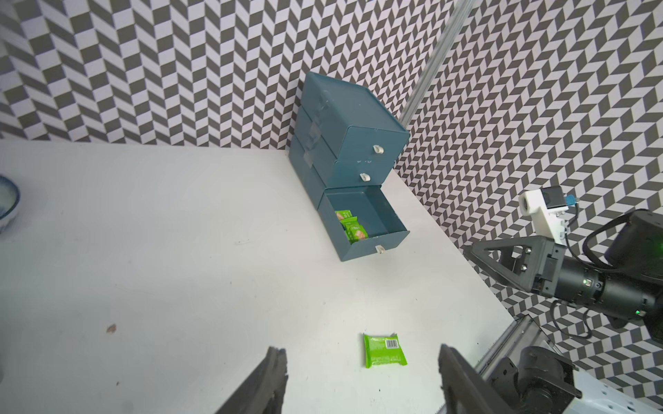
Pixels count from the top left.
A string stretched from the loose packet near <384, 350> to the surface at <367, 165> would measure 38.0 centimetres.
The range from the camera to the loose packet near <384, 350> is 42.9 centimetres.
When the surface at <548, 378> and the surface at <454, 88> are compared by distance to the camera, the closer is the surface at <548, 378>.
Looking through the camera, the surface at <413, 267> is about 61.7 centimetres away.
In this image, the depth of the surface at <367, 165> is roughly 57.4 centimetres.
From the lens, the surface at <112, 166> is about 45.0 centimetres away.
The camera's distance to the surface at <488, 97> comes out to 69.1 centimetres.
